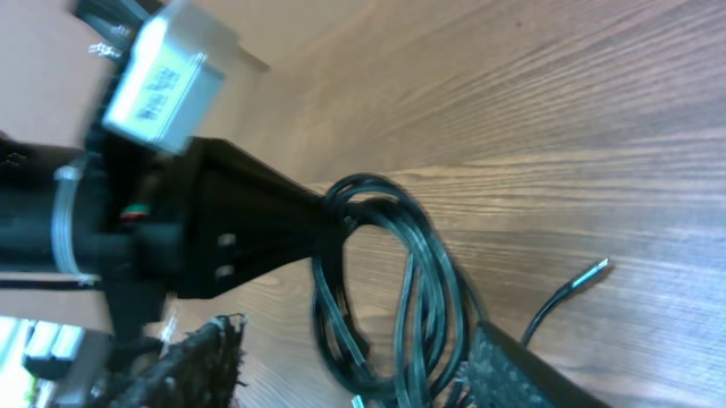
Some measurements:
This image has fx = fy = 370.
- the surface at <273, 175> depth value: 18.2 centimeters
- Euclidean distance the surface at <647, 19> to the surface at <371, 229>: 32.6 centimeters
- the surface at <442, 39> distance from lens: 48.3 centimeters
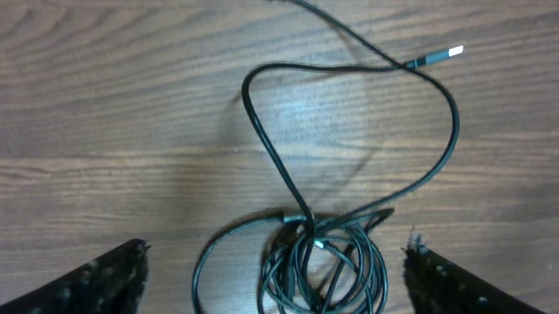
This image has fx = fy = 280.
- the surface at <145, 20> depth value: 24.1 centimeters
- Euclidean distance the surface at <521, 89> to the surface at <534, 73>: 2.0 centimeters
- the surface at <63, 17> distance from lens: 23.4 centimeters
